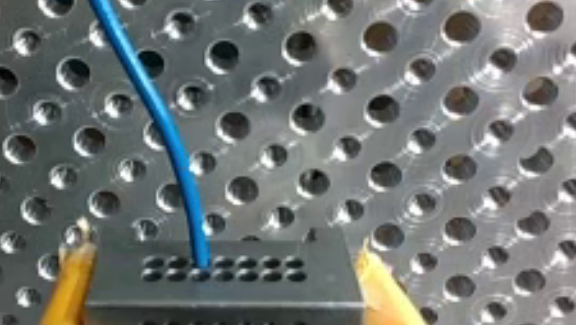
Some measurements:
**Question:** Depth estimate for the connector at column 226, row 287, please. A rough figure will do.
**Answer:** 5 inches

**Question:** What's the z-distance of the surface at column 441, row 11 from the camera? A rough figure will do.
**Answer:** 8 inches

**Question:** Not the pixel distance, the real one: how far is the surface at column 200, row 83 from the connector at column 226, row 287? A rough figure will do.
**Answer:** 4 inches

**Question:** Tell me if the surface at column 372, row 218 is farther away than the surface at column 103, row 277.
**Answer:** yes

**Question:** i need the depth for the surface at column 551, row 269
A rough figure will do.
**Answer:** 9 inches

**Question:** does the surface at column 200, row 83 exceed 10 inches in distance from the camera
**Answer:** no

**Question:** The surface at column 139, row 21 — depth? A rough figure will do.
**Answer:** 8 inches

